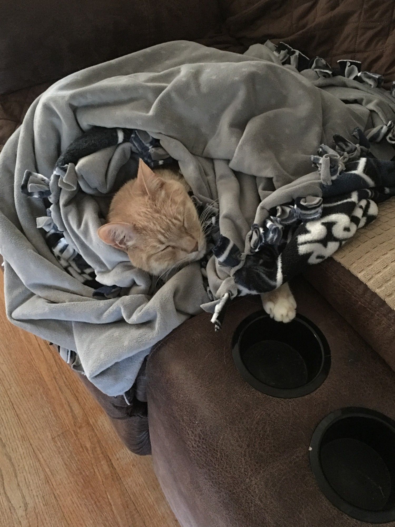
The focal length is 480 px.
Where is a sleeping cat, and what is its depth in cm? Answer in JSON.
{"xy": [167, 230], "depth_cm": 53.8}
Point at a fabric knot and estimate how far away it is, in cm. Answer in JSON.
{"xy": [328, 166], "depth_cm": 47.7}
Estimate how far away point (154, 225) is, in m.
0.536
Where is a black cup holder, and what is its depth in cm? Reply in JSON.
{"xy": [281, 354], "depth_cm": 49.6}
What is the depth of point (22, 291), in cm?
53.6
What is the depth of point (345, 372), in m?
0.432
